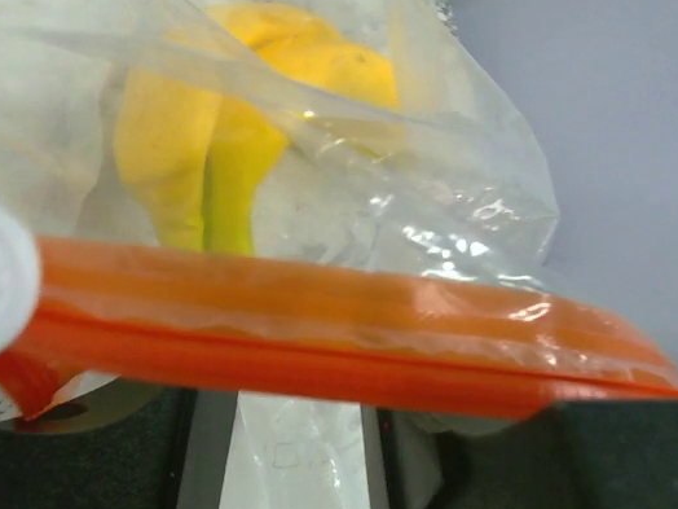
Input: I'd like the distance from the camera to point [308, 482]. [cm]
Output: Relative to the camera, point [308, 482] sits at a depth of 24.6 cm.
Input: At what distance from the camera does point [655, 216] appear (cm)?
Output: From where the picture was taken, point [655, 216] is about 50.7 cm away.
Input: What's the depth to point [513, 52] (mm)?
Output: In camera coordinates, point [513, 52] has a depth of 492 mm.
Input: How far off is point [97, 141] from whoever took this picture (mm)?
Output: From the lens, point [97, 141] is about 167 mm away.
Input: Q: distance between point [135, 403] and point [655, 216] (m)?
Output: The vector from point [135, 403] to point [655, 216] has a length of 0.554 m.
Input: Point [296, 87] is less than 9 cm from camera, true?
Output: Nope.
